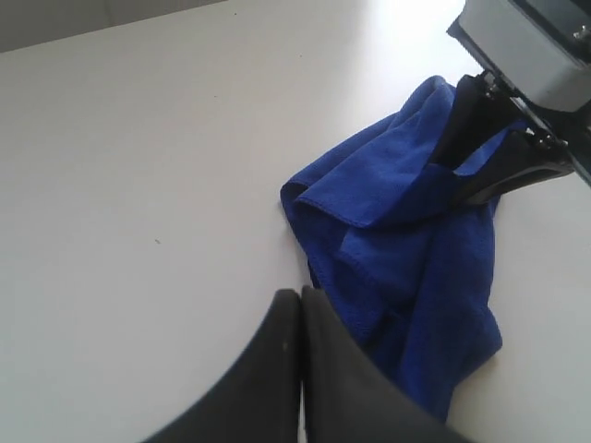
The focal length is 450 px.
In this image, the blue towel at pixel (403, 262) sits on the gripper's right.
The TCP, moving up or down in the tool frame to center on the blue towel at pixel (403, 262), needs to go 7.9 centimetres down.
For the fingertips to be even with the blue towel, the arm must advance 17.9 centimetres.
